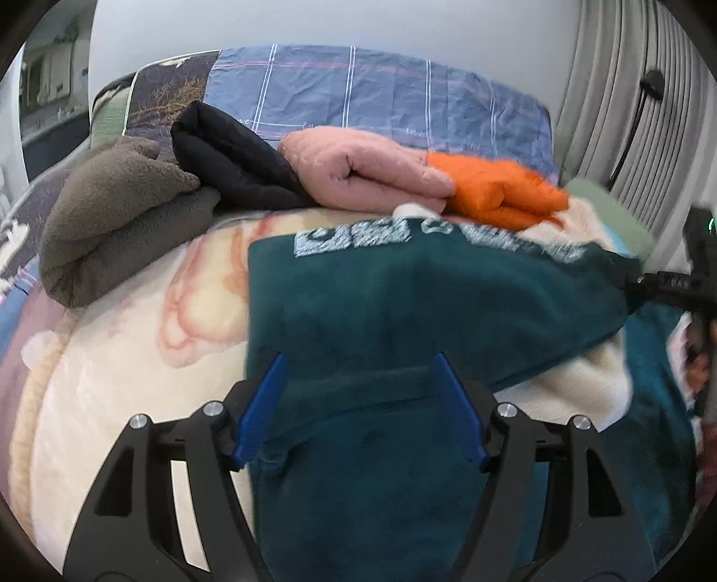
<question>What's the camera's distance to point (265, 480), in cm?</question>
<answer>It's 11.6 cm away.</answer>
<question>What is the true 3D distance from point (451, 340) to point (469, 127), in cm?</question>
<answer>Best guess: 107.7 cm.</answer>
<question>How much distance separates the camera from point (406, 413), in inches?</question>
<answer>Approximately 6.3 in.</answer>
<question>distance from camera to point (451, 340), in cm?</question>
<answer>17.5 cm from the camera.</answer>
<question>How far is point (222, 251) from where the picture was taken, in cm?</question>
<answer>Point (222, 251) sits about 27.5 cm away.</answer>
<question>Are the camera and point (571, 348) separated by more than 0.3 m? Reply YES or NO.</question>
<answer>NO</answer>
